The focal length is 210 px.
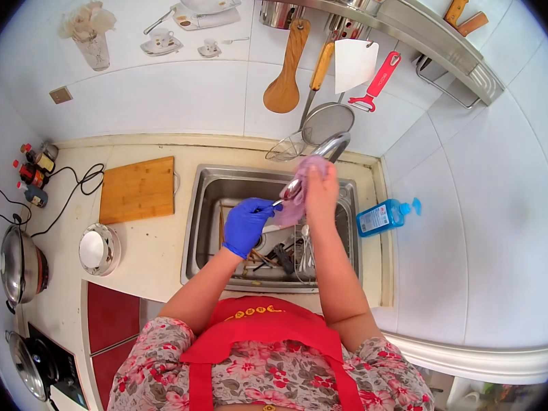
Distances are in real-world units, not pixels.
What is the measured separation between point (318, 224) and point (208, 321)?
10.80 inches

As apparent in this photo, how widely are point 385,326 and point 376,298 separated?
118mm

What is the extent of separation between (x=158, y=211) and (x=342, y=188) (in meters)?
0.693

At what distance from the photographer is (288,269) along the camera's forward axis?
0.823m

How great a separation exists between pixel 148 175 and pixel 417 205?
90.7cm

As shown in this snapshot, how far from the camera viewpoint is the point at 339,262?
1.138 ft

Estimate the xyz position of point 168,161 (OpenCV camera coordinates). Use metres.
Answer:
(-0.401, -0.169, 0.717)

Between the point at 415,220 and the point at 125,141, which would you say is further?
the point at 125,141

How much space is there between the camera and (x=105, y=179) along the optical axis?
2.079 ft

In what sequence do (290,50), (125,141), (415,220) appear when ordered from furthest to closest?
1. (125,141)
2. (415,220)
3. (290,50)

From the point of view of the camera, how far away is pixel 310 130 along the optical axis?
54.4 centimetres

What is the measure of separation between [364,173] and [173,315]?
0.849 m

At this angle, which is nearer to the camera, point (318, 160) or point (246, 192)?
point (318, 160)

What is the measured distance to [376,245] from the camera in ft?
2.372

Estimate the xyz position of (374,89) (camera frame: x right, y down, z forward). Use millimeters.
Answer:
(196, -228, 333)

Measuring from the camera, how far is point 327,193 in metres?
0.355

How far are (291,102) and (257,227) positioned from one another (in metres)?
0.262

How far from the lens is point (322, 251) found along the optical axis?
1.177ft

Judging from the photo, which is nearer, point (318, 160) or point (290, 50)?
point (290, 50)

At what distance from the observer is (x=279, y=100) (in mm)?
391

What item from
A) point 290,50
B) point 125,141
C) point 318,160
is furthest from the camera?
point 125,141

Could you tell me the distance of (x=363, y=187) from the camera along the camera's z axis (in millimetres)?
807

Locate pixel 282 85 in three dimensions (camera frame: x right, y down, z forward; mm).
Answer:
(16, -228, 354)
